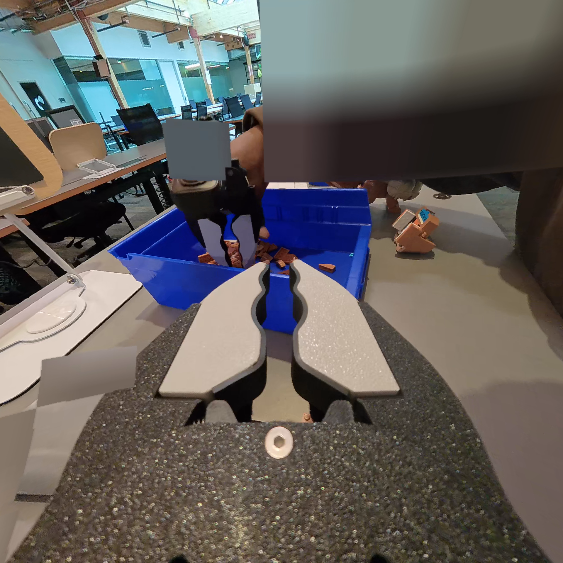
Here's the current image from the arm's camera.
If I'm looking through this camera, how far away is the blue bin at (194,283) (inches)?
Roughly 10.9in.
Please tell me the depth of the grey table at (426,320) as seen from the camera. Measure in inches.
The grey table at (426,320) sits about 10.8in away.
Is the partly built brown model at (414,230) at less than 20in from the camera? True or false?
true
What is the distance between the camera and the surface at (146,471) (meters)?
Estimated at 0.046m.
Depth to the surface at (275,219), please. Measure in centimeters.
I'd estimate 41.2cm.
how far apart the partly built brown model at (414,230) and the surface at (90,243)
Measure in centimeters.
About 263.9cm, straight-line.
